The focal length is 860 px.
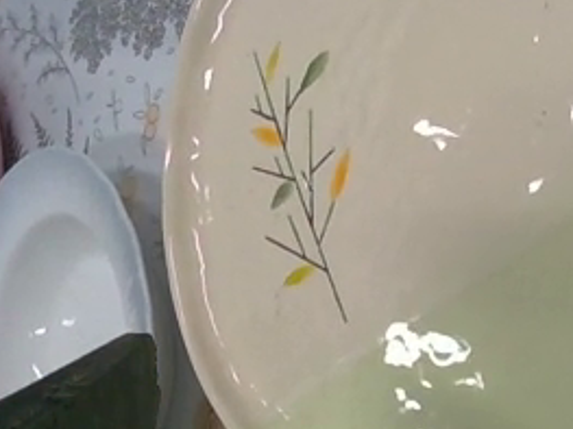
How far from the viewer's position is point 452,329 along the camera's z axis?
8.05 inches

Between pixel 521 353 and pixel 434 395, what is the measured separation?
2.8 centimetres

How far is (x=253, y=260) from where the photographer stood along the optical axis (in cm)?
26.3

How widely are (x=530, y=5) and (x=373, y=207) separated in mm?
66

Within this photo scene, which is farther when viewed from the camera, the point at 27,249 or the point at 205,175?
the point at 27,249

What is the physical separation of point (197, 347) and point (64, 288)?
166mm

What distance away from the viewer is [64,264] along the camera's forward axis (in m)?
0.411

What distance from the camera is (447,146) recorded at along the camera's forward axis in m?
0.210

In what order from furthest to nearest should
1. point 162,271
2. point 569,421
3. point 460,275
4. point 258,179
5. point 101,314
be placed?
1. point 101,314
2. point 162,271
3. point 258,179
4. point 460,275
5. point 569,421

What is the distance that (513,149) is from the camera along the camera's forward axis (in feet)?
0.641

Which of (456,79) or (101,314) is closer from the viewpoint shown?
(456,79)

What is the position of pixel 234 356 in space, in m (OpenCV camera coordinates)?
(-0.015, 0.043, 0.265)

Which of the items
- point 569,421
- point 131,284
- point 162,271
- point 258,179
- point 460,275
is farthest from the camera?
point 162,271

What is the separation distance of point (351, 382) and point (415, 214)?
4.9 centimetres

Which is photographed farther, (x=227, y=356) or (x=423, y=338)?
(x=227, y=356)

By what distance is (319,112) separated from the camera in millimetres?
247

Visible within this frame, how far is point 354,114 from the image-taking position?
0.236 meters

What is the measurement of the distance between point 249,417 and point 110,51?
232mm

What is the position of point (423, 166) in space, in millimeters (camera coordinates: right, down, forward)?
(35, -12, 216)

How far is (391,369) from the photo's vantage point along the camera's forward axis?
21.8 centimetres

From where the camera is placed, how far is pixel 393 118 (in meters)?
0.225

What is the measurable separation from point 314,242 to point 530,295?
7.3 centimetres

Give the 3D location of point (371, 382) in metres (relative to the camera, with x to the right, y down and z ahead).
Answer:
(0.023, 0.044, 0.223)
